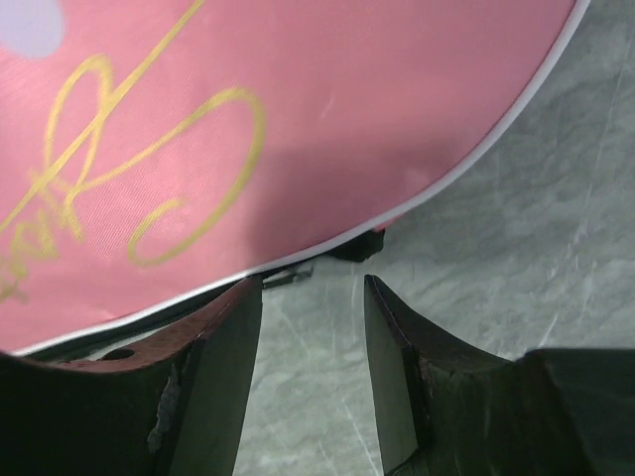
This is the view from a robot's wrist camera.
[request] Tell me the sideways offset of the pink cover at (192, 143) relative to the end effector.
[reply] Left 3.6 cm
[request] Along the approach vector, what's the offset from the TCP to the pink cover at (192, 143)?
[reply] 1.7 cm
